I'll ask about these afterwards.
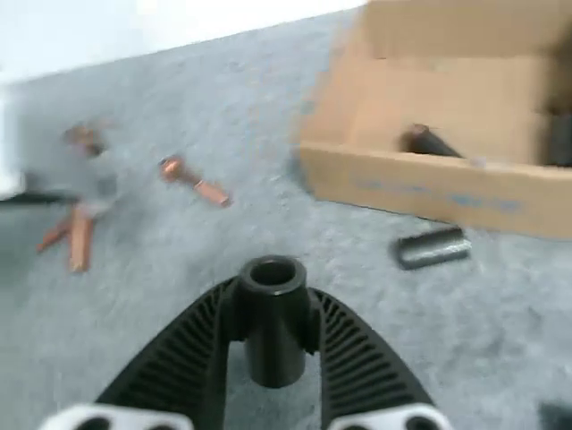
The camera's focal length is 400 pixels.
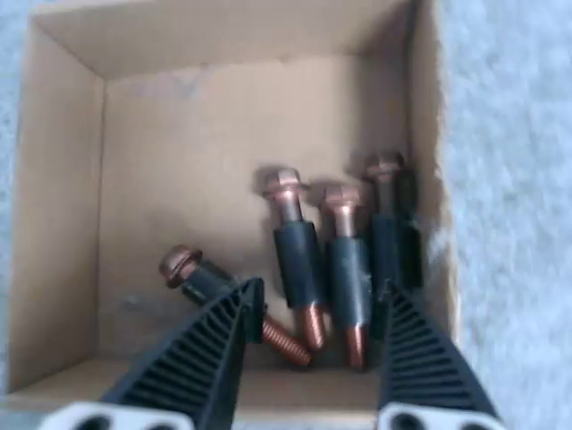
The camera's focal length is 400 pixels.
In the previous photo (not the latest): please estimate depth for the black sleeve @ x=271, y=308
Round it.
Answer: About 0.11 meters.
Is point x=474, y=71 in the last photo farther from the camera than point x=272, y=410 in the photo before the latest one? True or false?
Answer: False.
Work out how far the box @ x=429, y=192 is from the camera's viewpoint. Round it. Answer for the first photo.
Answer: About 0.22 meters.
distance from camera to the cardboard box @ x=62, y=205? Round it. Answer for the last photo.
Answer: About 0.17 meters.
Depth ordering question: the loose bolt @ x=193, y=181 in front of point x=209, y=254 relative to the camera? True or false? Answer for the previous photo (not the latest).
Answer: False.
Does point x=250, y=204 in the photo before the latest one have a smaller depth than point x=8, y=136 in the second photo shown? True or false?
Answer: False.
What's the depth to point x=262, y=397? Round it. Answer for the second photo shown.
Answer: About 0.14 meters.
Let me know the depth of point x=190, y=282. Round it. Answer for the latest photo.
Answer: About 0.17 meters.
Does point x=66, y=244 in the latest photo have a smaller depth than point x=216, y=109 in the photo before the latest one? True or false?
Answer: True.
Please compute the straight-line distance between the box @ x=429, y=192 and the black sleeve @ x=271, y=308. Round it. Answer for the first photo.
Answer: About 0.14 meters.
